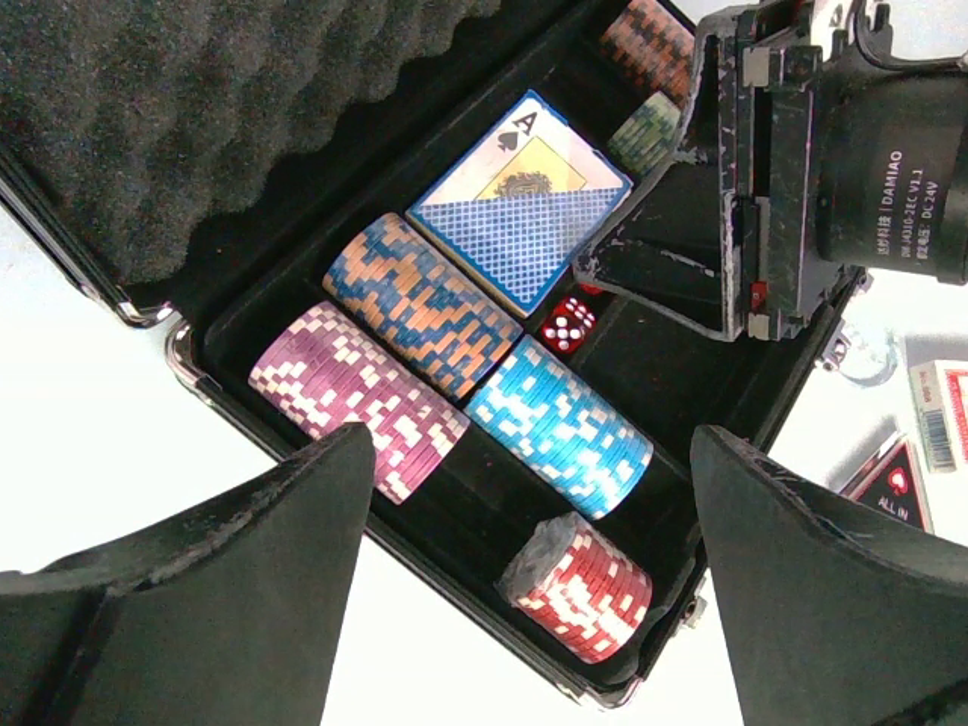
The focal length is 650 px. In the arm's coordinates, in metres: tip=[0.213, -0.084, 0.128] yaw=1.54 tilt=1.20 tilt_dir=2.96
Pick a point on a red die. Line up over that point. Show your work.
Red die: at (570, 324)
Going straight down, the gripper lands at: (421, 487)
Error right in the image ≈ 0.058 m
Error up in the image ≈ 0.070 m
Image right, in the arm's axes = (cos(yaw), sin(yaw)) = (cos(1.54), sin(1.54)) = (0.031, 1.000)
Image up, in the arm's axes = (-sin(yaw), cos(yaw)) = (-1.000, 0.031)
Move = error right × image right + error up × image up = 0.058 × (0.031, 1.000) + 0.070 × (-1.000, 0.031) = (-0.068, 0.060) m
Goal = tip + move = (0.213, -0.084) + (-0.068, 0.060) = (0.145, -0.024) m
Length of the move = √((-0.068)² + 0.060²) = 0.091 m
Lined up before the move (within 0.02 m)? 0.091 ≥ 0.02, so no
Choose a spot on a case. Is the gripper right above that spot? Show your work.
Case: at (681, 381)
Going straight down, the gripper lands at: (421, 487)
Error right in the image ≈ 0.123 m
Error up in the image ≈ 0.055 m
Image right, in the arm's axes = (cos(yaw), sin(yaw)) = (cos(1.54), sin(1.54)) = (0.031, 1.000)
Image up, in the arm's axes = (-sin(yaw), cos(yaw)) = (-1.000, 0.031)
Move = error right × image right + error up × image up = 0.123 × (0.031, 1.000) + 0.055 × (-1.000, 0.031) = (-0.051, 0.125) m
Goal = tip + move = (0.213, -0.084) + (-0.051, 0.125) = (0.162, 0.041) m
Length of the move = √((-0.051)² + 0.125²) = 0.135 m
Lined up (within 0.02 m)? 0.135 ≥ 0.02, so no
